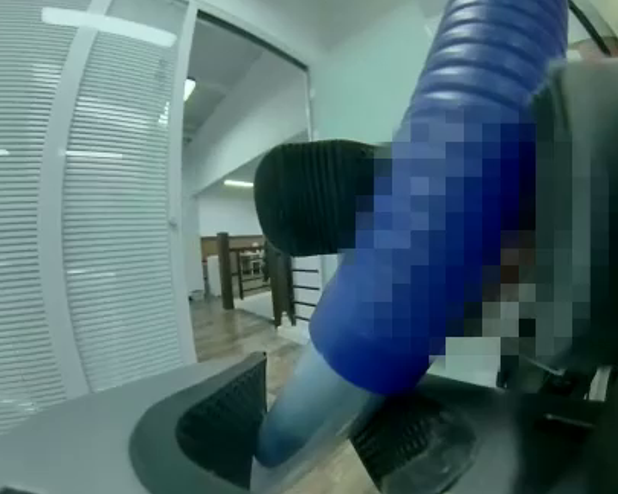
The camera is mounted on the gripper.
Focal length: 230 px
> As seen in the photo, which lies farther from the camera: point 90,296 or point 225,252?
point 225,252
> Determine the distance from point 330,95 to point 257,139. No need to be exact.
roughly 167 cm
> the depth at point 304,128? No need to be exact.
roughly 220 cm
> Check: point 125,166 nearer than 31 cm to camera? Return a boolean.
false
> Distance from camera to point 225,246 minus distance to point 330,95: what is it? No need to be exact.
roughly 239 cm
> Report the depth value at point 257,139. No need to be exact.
roughly 278 cm
